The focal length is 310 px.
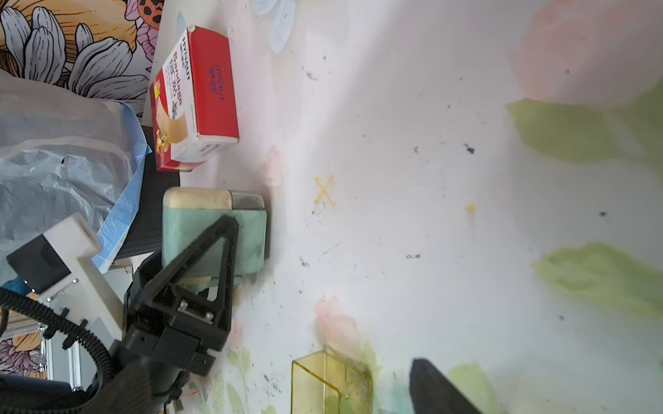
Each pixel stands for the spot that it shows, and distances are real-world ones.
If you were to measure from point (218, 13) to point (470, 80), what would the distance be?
0.932 ft

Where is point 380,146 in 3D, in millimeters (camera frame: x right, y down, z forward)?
(28, -34, 195)

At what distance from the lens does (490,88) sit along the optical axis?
0.155 metres

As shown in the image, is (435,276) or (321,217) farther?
(321,217)

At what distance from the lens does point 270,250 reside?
0.279 meters

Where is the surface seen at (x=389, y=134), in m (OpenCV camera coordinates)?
(0.032, -0.040, 0.191)

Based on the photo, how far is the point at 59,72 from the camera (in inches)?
16.06

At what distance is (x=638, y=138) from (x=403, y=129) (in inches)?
3.48

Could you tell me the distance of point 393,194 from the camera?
0.192 metres

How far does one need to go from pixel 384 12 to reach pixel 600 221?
14.0cm

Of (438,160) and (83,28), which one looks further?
(83,28)

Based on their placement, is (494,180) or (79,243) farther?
(79,243)

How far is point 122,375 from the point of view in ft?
0.248

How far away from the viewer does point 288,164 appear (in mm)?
254

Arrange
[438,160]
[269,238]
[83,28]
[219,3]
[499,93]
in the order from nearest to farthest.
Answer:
[499,93]
[438,160]
[269,238]
[219,3]
[83,28]

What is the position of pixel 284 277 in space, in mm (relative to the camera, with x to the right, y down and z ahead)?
(-42, 56, 266)

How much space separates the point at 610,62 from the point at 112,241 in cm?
44.2

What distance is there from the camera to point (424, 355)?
0.609 feet

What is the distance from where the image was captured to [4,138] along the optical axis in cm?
25.3

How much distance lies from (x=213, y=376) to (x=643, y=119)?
1.371ft

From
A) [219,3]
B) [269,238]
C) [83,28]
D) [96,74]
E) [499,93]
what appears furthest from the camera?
[96,74]

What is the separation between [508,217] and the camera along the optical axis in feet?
0.506

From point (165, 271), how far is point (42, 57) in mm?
425
